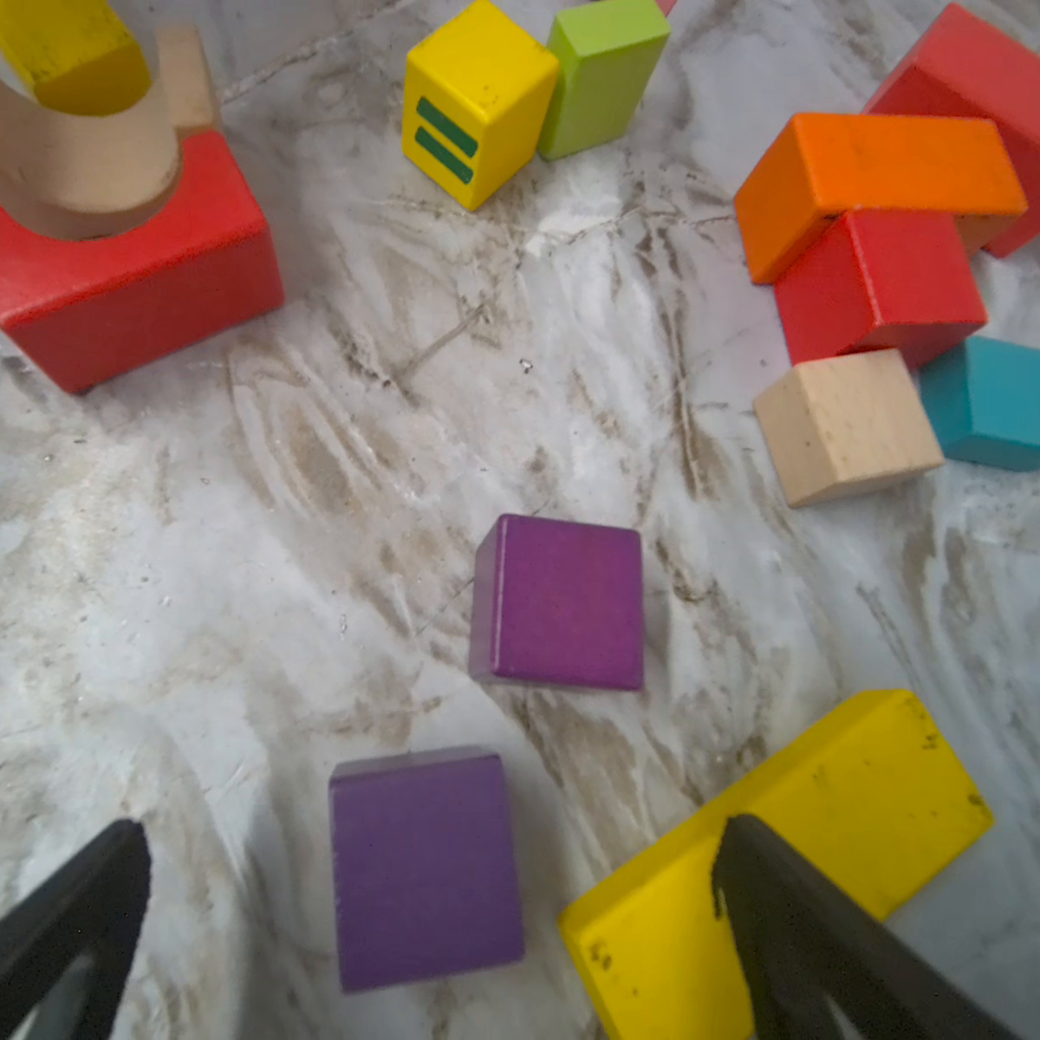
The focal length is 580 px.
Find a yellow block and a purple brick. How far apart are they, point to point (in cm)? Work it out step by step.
Yellow block: pixel (479, 84), depth ≈ 14.2 cm
Purple brick: pixel (427, 904), depth ≈ 9.4 cm
Gap in the image plane ≈ 15.7 cm
Depth gap = 14.2 − 9.4 = 4.8 cm
Total distance = √(gap in the image plane² + depth gap²) = √(15.7² + 4.8²) = 16.4 cm
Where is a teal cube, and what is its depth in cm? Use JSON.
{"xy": [999, 387], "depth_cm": 15.2}
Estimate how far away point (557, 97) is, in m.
0.16
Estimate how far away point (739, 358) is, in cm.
16.3
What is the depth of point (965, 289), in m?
0.14
